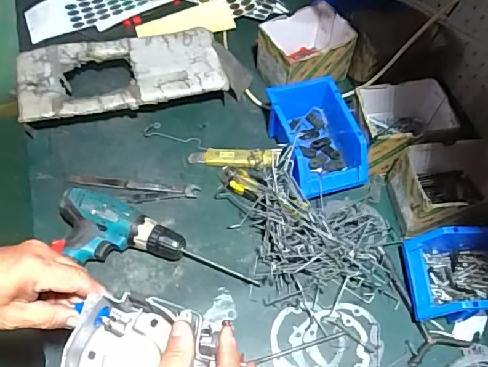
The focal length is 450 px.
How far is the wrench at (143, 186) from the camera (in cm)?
71.1
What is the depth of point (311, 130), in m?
0.68
